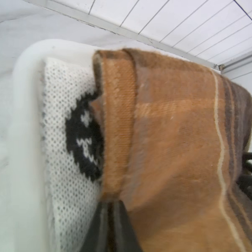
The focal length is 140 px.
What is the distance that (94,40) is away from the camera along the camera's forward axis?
0.26 m

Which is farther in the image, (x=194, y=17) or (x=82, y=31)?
(x=194, y=17)

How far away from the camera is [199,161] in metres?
0.12

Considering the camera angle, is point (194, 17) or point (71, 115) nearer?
point (71, 115)

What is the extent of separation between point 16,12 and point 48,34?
4.6 centimetres

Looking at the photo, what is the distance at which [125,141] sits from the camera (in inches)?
3.15

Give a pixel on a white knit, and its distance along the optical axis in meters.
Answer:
[70,131], 0.075 meters

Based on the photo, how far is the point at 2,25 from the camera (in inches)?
6.38

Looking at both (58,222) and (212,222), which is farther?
(212,222)

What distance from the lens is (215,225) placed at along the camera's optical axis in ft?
0.40

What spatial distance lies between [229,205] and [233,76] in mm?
636

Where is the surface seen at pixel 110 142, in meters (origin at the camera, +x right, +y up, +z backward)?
(-0.009, -0.009, -0.077)

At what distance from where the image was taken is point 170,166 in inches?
4.30

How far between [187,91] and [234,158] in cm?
9.7

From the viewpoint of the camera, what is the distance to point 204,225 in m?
0.12

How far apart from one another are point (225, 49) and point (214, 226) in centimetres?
60.0

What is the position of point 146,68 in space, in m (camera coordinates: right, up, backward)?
(0.011, 0.029, -0.079)

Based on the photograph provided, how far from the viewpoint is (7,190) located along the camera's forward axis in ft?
0.47
